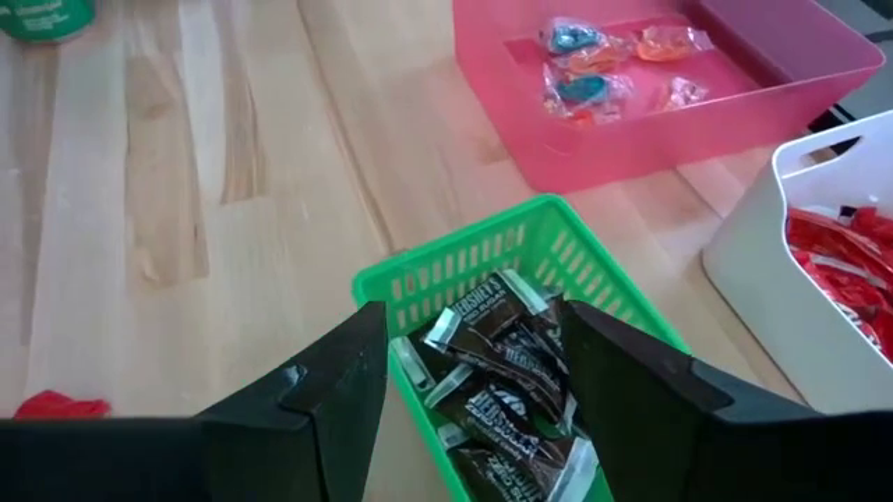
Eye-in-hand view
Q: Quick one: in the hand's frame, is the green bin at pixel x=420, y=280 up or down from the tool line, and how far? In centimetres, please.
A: down: 3.4 centimeters
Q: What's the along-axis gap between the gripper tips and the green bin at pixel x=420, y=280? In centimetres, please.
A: approx. 10.0 centimeters
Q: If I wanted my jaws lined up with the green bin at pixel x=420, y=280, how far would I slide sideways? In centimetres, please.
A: left: 2.2 centimeters
